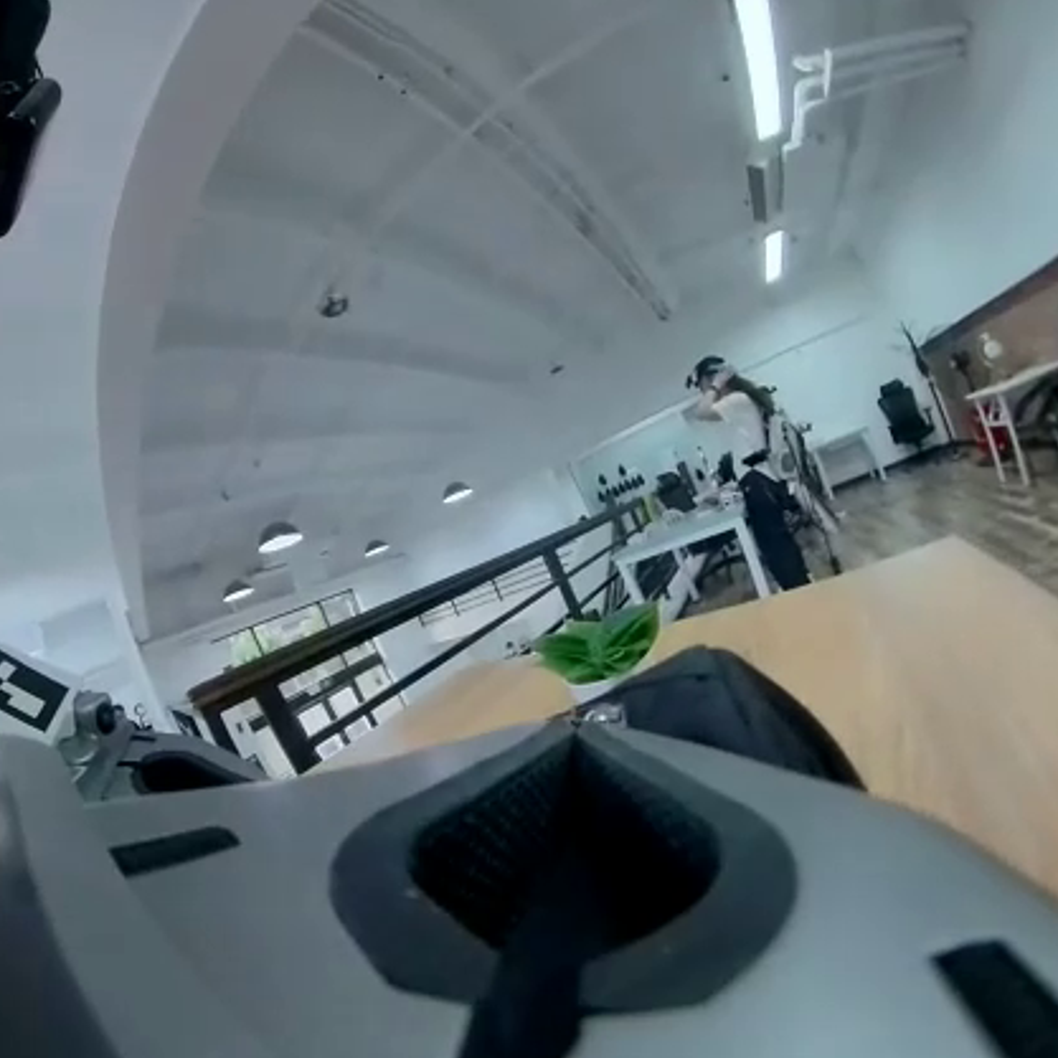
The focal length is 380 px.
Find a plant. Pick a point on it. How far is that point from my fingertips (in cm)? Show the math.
Where the fingertips would meet: at (550, 718), depth ≈ 10.7 cm
Plant: at (602, 643), depth ≈ 40.0 cm
Forward = object depth - fingertip depth = 40.0 - 10.7 = 29.3 cm
Right of the fingertips ≈ 3.7 cm
Down from the fingertips ≈ 5.9 cm
Total distance = √(forward² + right² + down²) = √(29.3² + 3.7² + 5.9²) = 30.1 cm
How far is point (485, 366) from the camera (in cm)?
492.5
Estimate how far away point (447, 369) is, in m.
4.57
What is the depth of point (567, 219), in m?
2.67
